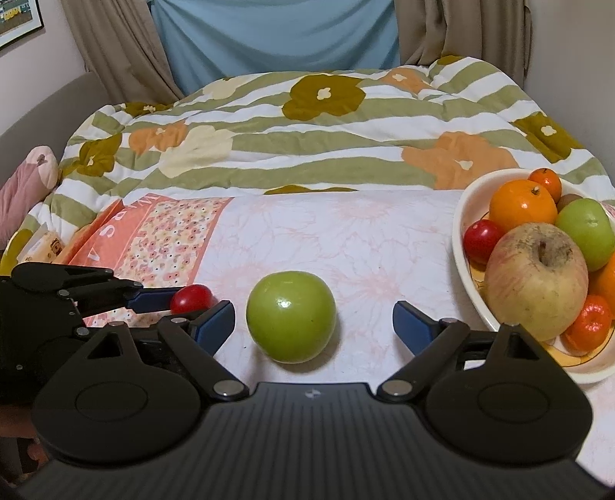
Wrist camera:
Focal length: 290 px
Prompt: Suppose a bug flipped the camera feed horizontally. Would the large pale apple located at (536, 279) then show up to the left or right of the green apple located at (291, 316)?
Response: left

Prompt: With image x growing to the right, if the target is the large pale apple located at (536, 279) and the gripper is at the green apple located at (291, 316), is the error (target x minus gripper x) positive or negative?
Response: positive

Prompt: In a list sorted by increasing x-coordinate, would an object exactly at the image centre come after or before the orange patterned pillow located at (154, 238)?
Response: after

